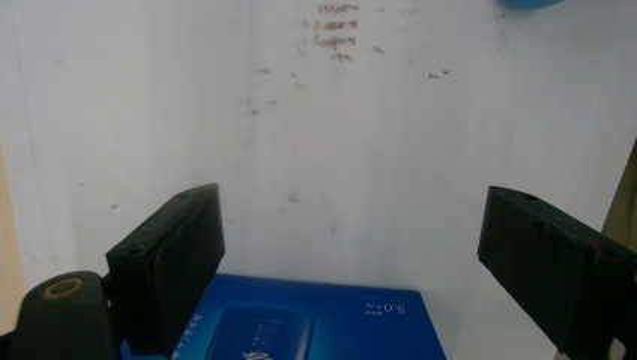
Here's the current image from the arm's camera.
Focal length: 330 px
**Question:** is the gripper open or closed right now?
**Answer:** open

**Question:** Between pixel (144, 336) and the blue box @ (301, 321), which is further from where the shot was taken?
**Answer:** The blue box @ (301, 321).

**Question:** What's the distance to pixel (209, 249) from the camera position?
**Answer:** 0.089 m.

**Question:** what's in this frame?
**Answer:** A wrist-camera view of two black gripper fingers over a scuffed white surface, with a blue printed box at the bottom and a bit of something blue at the top right.

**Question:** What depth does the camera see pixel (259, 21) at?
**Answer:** 0.236 m.

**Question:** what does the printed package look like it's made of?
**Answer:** It looks like printed cardboard.

